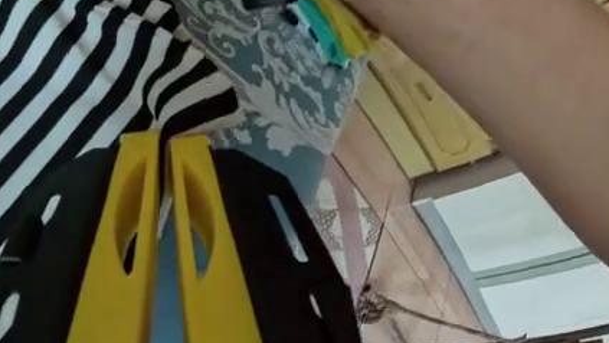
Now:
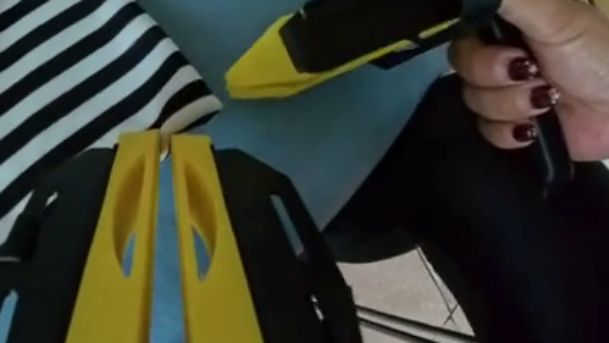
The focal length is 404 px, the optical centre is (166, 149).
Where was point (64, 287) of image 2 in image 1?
on the gripper
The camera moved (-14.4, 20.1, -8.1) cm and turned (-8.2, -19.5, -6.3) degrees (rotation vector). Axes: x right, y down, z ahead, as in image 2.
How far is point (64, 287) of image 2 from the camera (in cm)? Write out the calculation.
In image 1: it moves with the camera, so can't triangulate
Depth ≈ 7.6 cm
